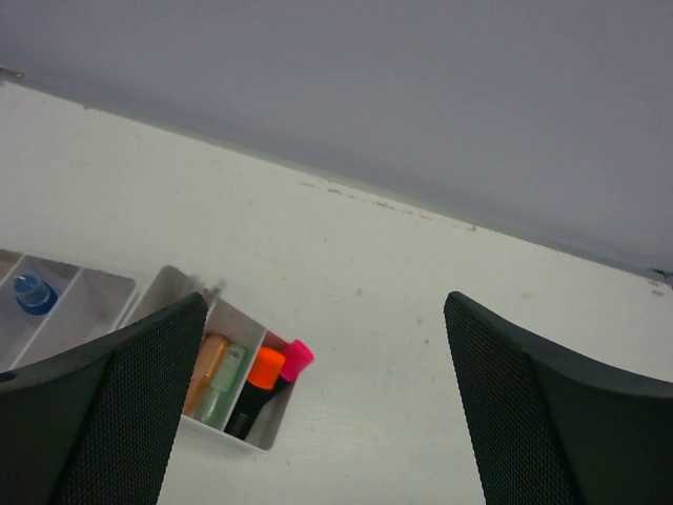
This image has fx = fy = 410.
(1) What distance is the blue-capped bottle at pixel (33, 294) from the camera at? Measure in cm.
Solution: 29.0
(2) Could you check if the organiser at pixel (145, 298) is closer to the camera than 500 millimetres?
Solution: Yes
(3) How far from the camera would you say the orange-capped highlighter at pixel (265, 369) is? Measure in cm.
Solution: 36.4
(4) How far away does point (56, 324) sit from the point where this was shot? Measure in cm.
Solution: 30.6
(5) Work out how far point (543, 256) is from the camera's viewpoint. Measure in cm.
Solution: 67.7
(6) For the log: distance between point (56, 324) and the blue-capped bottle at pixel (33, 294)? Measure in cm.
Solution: 3.0
